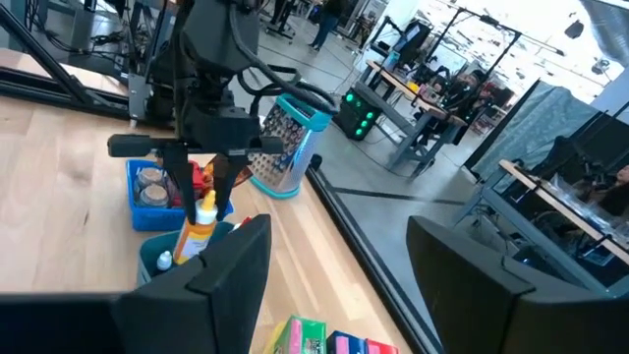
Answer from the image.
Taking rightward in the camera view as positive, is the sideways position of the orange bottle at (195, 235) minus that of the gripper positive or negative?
negative

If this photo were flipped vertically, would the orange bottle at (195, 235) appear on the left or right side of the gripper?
left

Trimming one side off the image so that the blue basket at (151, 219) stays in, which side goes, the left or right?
right

